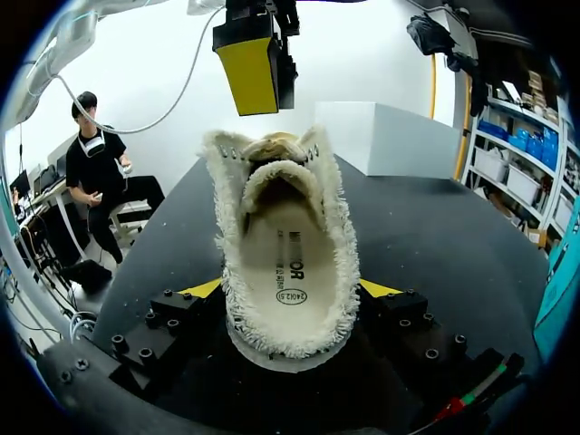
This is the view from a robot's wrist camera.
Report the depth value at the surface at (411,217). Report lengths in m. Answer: around 0.22 m
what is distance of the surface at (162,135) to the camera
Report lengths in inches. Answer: around 49 in
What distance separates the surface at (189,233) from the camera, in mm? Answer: around 185 mm
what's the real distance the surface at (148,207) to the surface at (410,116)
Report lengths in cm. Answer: around 211 cm
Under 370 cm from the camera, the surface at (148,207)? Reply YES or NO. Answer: YES
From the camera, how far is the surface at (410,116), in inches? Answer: around 11 in
